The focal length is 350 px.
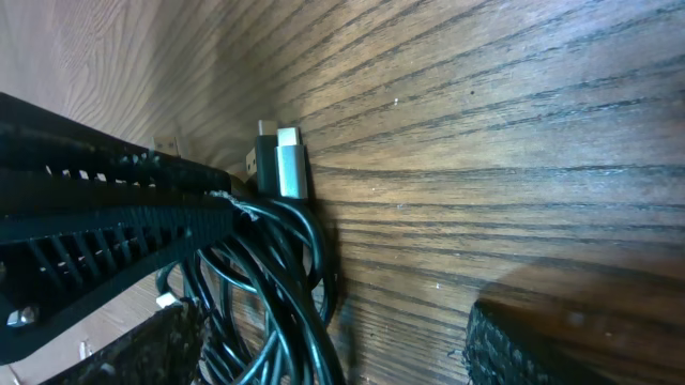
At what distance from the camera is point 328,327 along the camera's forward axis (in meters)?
0.144

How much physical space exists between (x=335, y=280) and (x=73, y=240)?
0.282ft

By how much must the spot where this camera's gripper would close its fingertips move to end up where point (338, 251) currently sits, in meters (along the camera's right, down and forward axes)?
(0.000, -0.012, 0.036)

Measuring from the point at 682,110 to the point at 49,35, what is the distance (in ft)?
1.854

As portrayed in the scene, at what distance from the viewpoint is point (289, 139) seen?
13.3 centimetres

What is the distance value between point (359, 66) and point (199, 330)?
8.9 cm

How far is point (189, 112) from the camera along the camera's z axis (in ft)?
0.640

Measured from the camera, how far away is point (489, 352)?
0.083m

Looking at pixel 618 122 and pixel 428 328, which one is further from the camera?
pixel 428 328

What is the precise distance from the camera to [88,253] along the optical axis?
104 millimetres

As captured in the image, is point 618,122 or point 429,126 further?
point 429,126

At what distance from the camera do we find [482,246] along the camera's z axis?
0.301 ft

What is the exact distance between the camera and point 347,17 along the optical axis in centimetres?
10.8

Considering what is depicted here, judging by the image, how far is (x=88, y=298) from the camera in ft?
0.348

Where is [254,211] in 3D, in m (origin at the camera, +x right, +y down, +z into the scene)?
(-0.031, 0.007, 0.126)

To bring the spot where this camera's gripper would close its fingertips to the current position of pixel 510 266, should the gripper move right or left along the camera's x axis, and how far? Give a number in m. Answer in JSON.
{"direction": "right", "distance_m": 0.044}

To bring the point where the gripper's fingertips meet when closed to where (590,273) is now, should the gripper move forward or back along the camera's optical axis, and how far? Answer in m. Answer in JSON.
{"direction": "back", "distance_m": 0.019}

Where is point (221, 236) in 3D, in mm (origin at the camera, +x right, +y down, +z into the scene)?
(-41, 16, 120)

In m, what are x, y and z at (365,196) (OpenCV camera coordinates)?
(0.009, 0.002, 0.117)

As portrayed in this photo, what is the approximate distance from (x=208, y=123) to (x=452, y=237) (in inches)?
5.53

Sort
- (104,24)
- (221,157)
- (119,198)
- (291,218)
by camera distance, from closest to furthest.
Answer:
(119,198) < (291,218) < (221,157) < (104,24)

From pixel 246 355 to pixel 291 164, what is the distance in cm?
10.6

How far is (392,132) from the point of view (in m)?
0.104

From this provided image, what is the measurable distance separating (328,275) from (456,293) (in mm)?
48

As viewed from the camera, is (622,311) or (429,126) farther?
(429,126)

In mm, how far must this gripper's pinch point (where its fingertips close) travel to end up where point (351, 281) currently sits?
35

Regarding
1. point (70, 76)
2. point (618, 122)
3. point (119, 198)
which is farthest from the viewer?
point (70, 76)
